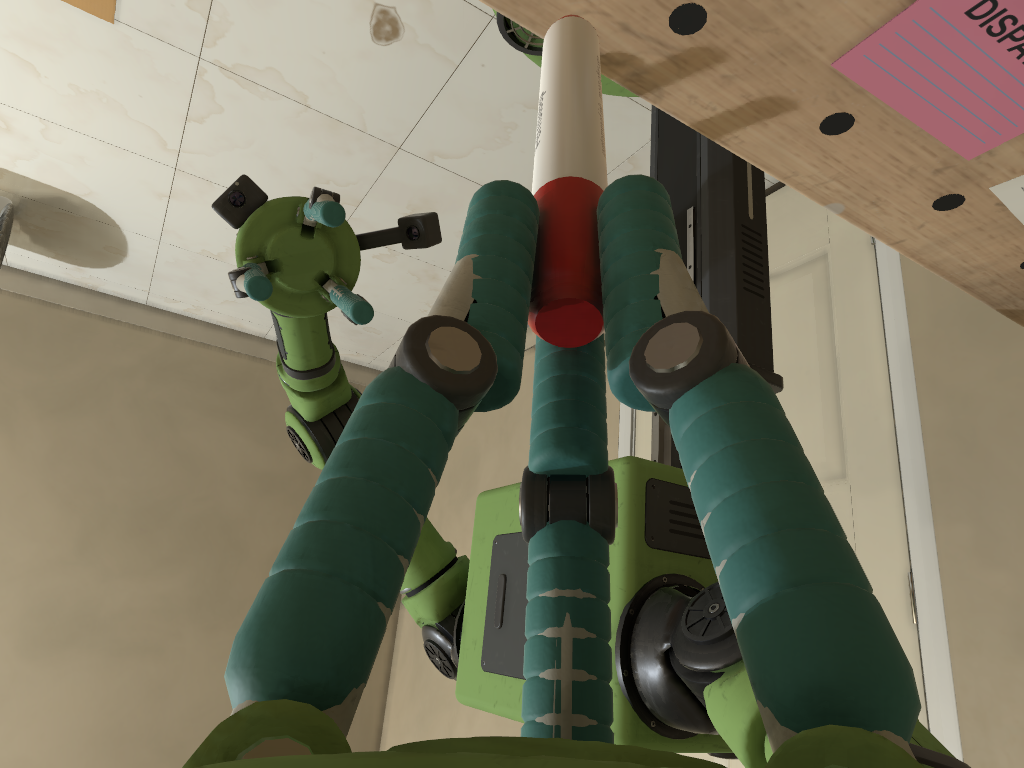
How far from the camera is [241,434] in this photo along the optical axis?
2967 millimetres

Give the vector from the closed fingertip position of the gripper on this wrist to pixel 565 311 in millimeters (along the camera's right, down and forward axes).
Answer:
(-2, 9, -12)

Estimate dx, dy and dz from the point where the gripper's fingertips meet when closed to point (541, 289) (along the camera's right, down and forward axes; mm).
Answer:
(-6, 5, -12)

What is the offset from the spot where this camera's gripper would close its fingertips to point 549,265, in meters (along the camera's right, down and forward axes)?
(-0.004, 0.000, -0.010)

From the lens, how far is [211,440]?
2.895m

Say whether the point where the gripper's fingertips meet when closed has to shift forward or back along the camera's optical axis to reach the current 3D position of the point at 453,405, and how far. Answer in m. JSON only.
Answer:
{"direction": "back", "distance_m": 0.039}

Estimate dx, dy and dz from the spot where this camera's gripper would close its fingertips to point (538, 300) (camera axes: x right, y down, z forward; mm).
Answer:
(-6, 7, -12)

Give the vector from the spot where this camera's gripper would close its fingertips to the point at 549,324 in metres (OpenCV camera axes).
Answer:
(-0.004, 0.011, -0.009)

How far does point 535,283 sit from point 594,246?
1.3cm

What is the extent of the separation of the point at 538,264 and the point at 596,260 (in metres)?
0.010

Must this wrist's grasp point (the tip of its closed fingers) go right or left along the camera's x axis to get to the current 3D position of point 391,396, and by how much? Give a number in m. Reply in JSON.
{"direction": "left", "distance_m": 0.026}

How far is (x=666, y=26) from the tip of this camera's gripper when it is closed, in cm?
27.3

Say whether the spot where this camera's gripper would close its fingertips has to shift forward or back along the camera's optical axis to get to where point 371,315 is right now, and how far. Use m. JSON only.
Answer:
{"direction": "forward", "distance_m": 0.256}

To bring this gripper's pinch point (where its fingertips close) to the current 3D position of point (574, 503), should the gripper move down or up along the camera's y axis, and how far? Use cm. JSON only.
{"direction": "down", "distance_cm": 4.1}

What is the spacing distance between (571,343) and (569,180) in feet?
0.116

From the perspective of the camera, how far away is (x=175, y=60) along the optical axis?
1559mm

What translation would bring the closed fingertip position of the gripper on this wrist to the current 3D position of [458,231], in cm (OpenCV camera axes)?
(-18.1, -46.5, 199.9)

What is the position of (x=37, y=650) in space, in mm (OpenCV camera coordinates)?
(-1716, 964, 2411)

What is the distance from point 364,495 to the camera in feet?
0.242

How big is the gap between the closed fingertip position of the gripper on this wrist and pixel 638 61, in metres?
0.284
